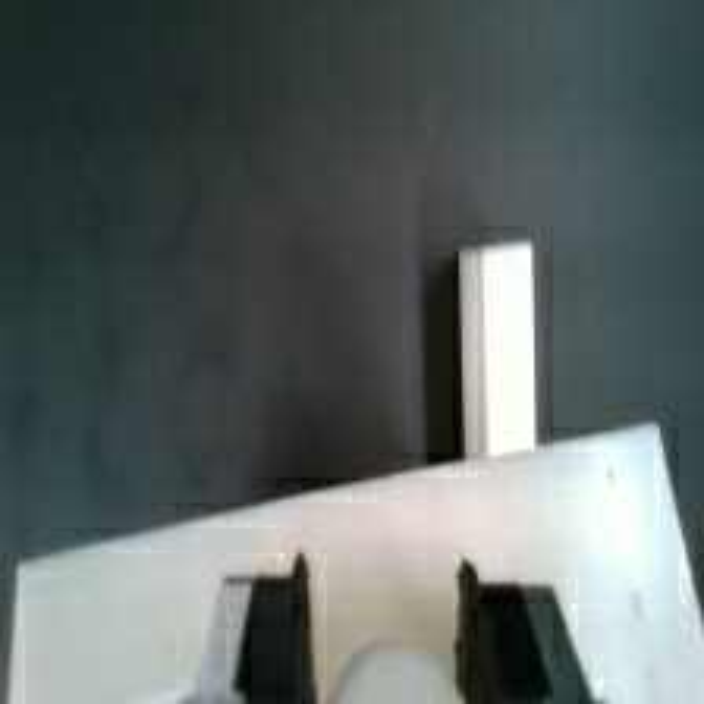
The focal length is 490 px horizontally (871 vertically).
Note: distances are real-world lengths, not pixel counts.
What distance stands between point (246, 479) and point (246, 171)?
3.01 inches

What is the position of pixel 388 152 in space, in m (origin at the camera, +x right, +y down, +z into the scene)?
(0.014, -0.049, 0.222)

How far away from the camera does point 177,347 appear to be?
0.709ft

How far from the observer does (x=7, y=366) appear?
209mm

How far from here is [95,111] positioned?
0.208 metres

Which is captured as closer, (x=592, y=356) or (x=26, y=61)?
(x=26, y=61)

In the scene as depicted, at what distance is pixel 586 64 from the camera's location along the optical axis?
0.231 m

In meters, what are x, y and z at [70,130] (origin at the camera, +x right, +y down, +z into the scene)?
(-0.119, -0.051, 0.207)

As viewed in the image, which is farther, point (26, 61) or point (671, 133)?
point (671, 133)

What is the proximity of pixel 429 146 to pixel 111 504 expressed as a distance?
0.542 feet

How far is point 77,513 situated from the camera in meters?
0.214

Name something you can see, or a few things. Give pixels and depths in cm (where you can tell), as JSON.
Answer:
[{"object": "dark desk", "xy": [190, 253], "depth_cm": 21.5}, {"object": "cabinet", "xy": [598, 535]}]

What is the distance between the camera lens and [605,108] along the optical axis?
23.3 cm

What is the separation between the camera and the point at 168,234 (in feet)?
0.700

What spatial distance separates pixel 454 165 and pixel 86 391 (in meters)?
0.170

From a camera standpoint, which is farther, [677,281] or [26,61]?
[677,281]

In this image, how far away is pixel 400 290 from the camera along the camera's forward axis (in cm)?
22.6

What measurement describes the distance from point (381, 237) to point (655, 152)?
133 millimetres
